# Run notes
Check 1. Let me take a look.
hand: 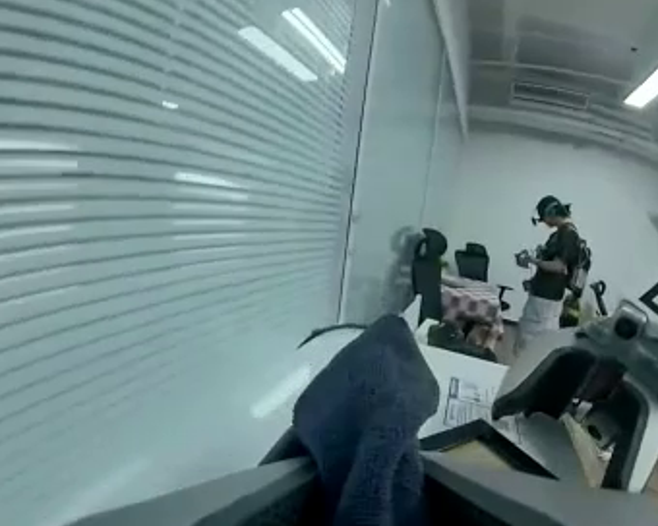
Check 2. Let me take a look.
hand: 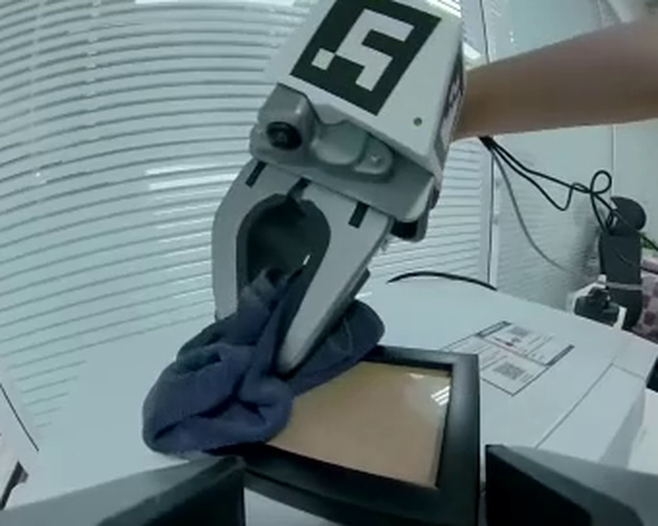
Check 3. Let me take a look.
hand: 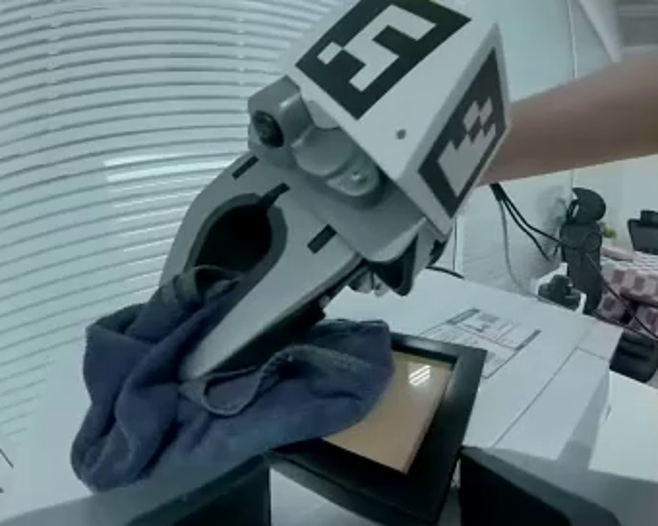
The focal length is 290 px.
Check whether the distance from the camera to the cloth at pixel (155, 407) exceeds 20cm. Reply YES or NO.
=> NO.
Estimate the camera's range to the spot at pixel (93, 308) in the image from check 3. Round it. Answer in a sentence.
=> That's 38cm.
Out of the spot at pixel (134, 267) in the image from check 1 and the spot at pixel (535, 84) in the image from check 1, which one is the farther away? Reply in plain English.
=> Probably the spot at pixel (535, 84) in the image from check 1.
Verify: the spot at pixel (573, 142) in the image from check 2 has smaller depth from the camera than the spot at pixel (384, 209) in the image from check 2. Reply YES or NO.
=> NO.
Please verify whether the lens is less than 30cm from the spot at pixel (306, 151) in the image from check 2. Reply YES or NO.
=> YES.
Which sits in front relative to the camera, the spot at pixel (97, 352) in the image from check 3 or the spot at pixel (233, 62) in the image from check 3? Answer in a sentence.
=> The spot at pixel (97, 352) in the image from check 3 is closest.
